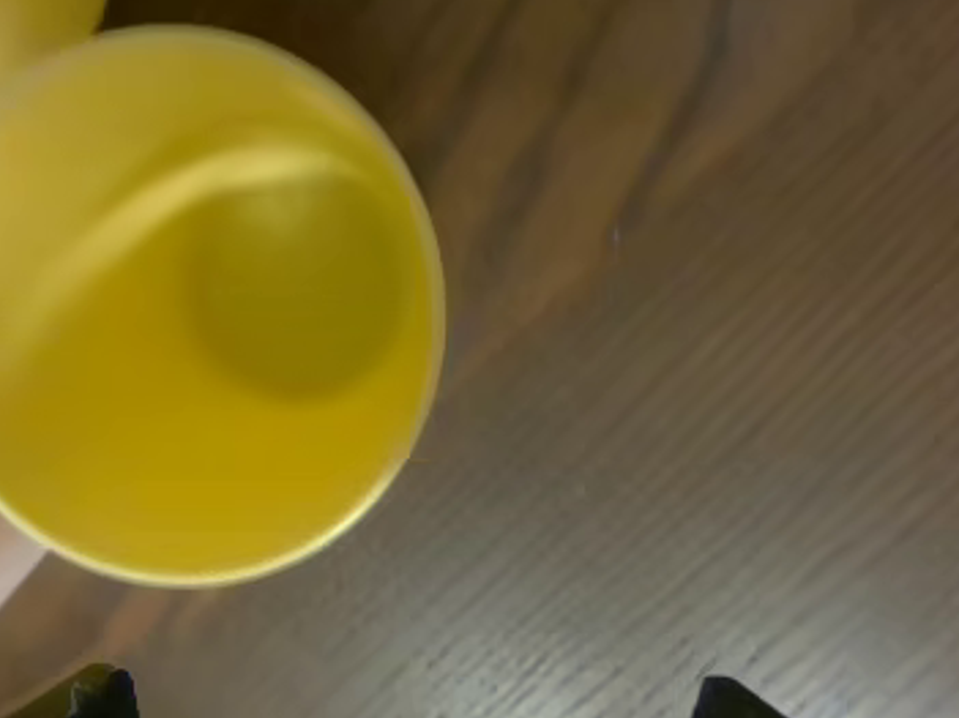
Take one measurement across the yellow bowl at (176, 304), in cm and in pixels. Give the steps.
Real size ≈ 7.8 cm
Edges: (36, 71), (322, 546)
Size in the image = √((322 − 36)² + (546 − 71)²) = 554 px
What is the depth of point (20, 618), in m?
0.229
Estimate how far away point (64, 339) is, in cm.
15.3
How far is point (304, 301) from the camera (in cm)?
19.8
